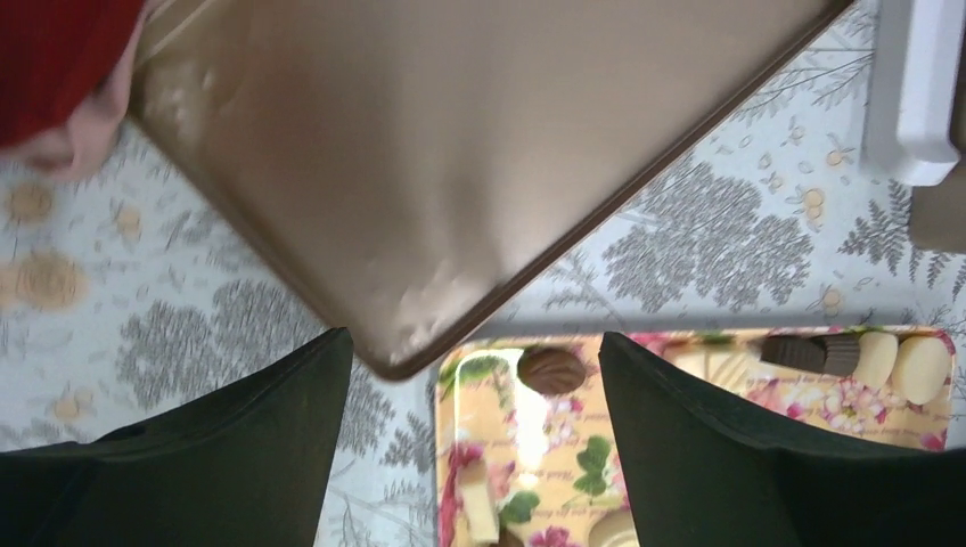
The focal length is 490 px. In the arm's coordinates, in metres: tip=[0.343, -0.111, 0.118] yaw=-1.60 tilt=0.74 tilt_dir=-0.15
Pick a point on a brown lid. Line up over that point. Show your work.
Brown lid: pixel (456, 148)
Going straight down, the gripper lands at: (459, 285)
Gap right in the image ≈ -0.002 m
Gap up in the image ≈ 0.070 m
Image right, in the arm's axes = (cos(yaw), sin(yaw)) = (cos(-1.60), sin(-1.60)) = (-0.029, -1.000)
Image up, in the arm's axes = (-sin(yaw), cos(yaw)) = (1.000, -0.029)
Move = gap right × image right + gap up × image up = -0.002 × (-0.029, -1.000) + 0.070 × (1.000, -0.029) = (0.070, 0.000) m
Target = tip + move = (0.343, -0.111) + (0.070, 0.000) = (0.413, -0.111) m
Distance to move = √(0.070² + 0.000²) = 0.070 m
Lined up to begin with (within 0.02 m)? 0.070 ≥ 0.02, so no
